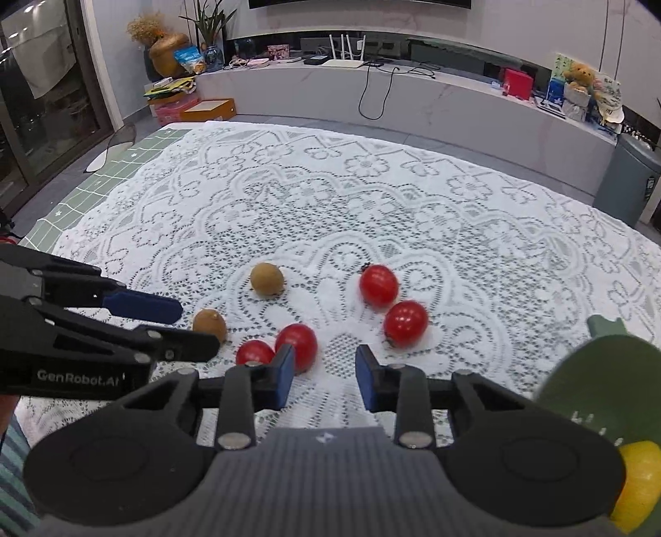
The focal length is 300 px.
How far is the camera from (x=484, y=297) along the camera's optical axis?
24.5 centimetres

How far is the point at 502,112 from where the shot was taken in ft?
3.509

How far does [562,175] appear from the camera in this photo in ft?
3.608

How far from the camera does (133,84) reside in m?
1.850

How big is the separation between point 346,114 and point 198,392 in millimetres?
1621

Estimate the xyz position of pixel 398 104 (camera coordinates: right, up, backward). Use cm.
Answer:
(34.8, 82.8, -128.4)

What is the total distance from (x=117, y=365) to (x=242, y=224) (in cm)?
24.8

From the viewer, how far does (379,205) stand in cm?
33.1

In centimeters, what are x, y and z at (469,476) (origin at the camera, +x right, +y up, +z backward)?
(2.6, -3.5, -4.3)

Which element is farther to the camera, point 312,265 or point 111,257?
point 111,257

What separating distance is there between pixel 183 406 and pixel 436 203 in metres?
0.333

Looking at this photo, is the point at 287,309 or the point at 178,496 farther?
the point at 287,309

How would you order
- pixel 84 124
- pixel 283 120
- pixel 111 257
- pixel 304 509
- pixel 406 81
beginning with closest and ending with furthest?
pixel 304 509, pixel 111 257, pixel 406 81, pixel 283 120, pixel 84 124

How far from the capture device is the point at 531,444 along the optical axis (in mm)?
48

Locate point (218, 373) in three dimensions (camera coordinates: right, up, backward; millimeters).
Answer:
(-79, -71, -213)

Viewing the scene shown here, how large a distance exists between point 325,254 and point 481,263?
150 millimetres

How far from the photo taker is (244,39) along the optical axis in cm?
159.5

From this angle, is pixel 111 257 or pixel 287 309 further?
pixel 111 257

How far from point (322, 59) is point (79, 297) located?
1.711 m

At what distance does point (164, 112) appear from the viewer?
1701 millimetres

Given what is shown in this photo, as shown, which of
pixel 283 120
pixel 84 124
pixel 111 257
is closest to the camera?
pixel 111 257

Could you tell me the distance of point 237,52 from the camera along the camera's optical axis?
1674mm

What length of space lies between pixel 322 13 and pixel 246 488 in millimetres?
1931
